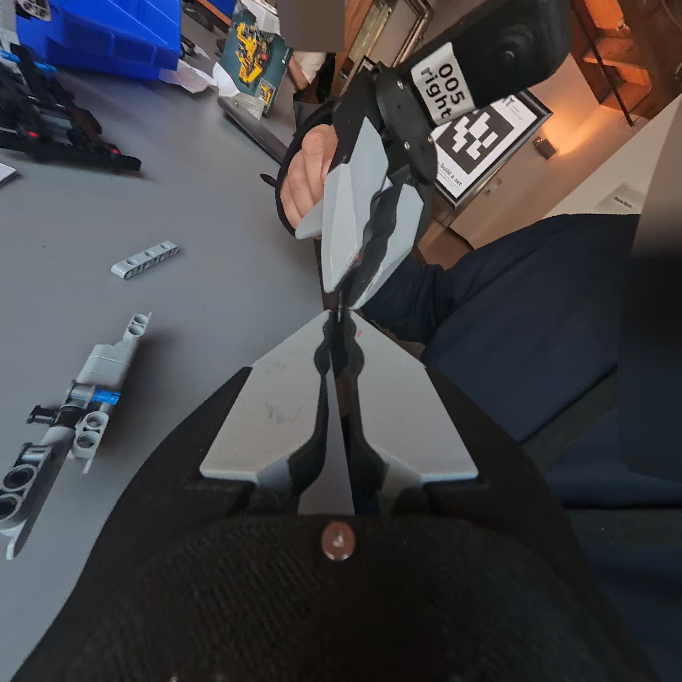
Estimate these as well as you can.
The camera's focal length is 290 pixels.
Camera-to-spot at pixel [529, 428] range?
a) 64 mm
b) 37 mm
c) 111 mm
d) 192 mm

d)

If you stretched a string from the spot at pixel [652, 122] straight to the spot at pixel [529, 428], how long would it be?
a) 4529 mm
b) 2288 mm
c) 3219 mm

c)

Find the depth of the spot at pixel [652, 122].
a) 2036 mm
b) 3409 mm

a)

